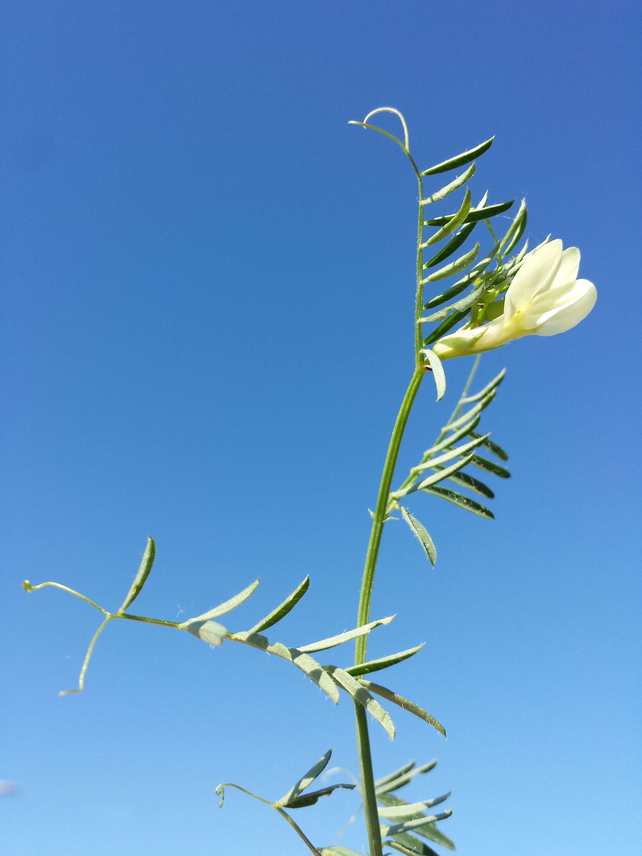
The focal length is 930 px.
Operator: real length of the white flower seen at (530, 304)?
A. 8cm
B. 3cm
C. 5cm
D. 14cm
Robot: B
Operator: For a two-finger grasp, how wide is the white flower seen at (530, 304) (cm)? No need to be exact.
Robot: 1cm
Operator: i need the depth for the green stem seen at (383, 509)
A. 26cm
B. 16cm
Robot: B
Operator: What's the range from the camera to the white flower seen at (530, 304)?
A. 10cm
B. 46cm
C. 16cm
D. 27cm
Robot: C
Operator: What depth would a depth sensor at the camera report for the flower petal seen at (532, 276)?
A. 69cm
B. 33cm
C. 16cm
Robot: C
